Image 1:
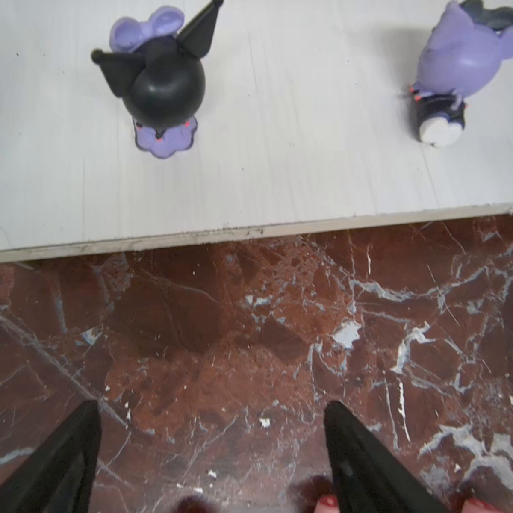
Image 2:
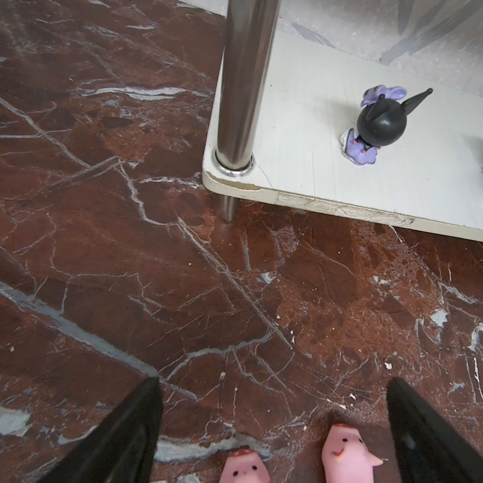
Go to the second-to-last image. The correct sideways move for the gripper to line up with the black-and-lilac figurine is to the left.
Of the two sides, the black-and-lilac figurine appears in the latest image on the right.
